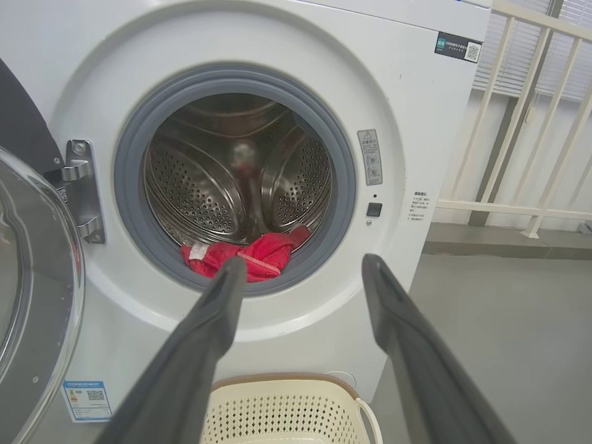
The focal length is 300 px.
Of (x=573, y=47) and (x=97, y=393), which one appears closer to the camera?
(x=97, y=393)

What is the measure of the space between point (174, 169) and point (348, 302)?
51.3cm

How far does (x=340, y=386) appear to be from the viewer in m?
0.55

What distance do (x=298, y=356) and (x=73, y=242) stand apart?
1.368 feet

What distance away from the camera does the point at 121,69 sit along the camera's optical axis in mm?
340

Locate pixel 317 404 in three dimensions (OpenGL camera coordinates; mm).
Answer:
(41, -345, -567)

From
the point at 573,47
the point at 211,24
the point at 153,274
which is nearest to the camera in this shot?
the point at 211,24

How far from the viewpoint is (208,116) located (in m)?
0.68

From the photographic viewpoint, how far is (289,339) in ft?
1.73

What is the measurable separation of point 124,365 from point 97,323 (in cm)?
9.6

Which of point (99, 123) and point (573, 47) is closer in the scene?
point (99, 123)

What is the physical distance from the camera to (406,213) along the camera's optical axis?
1.519 ft

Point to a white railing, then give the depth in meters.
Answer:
[555, 213], 1.557 meters

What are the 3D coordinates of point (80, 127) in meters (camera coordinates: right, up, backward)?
(-0.263, 0.115, -0.360)

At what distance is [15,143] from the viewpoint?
264 mm

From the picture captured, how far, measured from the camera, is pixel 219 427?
53.9cm

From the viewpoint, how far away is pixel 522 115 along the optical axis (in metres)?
1.38

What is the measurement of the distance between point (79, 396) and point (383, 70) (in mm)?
711
